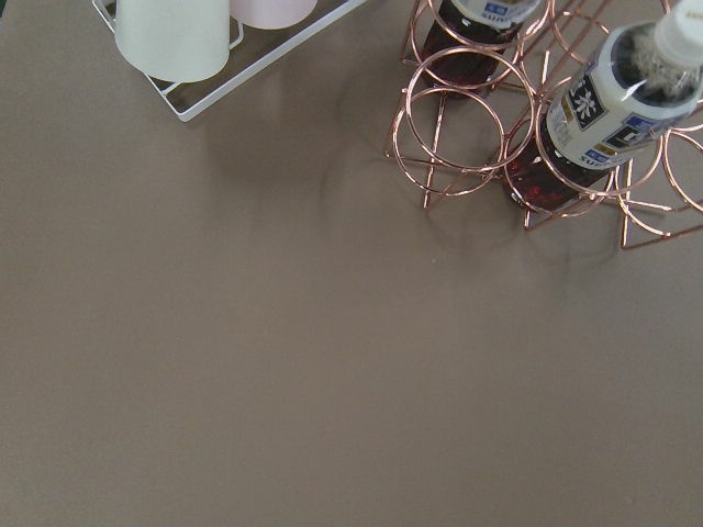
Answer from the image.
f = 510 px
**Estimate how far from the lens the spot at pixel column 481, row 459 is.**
It's roughly 42.7 centimetres from the lens.

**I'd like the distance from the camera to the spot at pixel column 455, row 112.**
Its depth is about 46.7 centimetres.

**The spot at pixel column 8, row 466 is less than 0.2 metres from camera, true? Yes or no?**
No.

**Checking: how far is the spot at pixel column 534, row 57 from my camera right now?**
Depth: 48.1 centimetres.

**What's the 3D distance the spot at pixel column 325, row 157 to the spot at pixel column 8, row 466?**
That's roughly 36.0 centimetres.

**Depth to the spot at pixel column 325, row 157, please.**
Approximately 45.3 centimetres.

